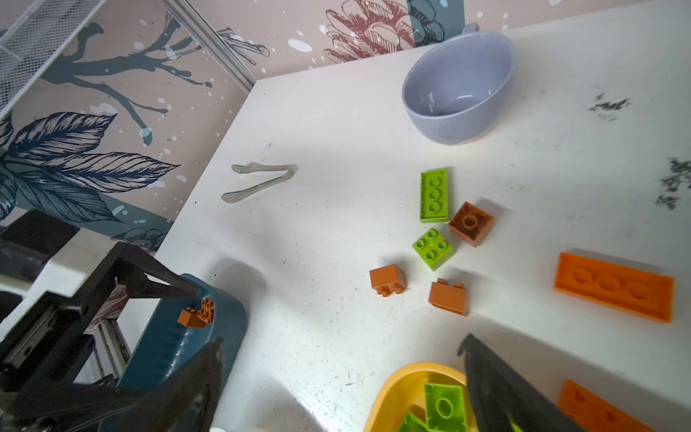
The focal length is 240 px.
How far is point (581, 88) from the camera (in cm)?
27.4
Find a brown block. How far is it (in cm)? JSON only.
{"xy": [447, 297], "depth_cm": 22.8}
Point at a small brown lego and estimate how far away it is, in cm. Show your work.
Pixel: (387, 278)
Opposite edges: (385, 266), (391, 293)
Apparent size = sqrt((391 - 385)^2 + (293 - 266)^2) = 28 px
Real size ≈ 2.9 cm
Depth = focal length * real size / apparent size = 240 * 2.9 / 28 = 24.9 cm
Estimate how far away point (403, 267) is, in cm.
29.1
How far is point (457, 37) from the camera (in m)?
0.290
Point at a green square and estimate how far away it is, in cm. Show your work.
Pixel: (445, 413)
Opposite edges: (426, 407), (464, 407)
Apparent size = 464 - 426 = 38 px
Real size ≈ 3.0 cm
Depth = focal length * real size / apparent size = 240 * 3.0 / 38 = 18.9 cm
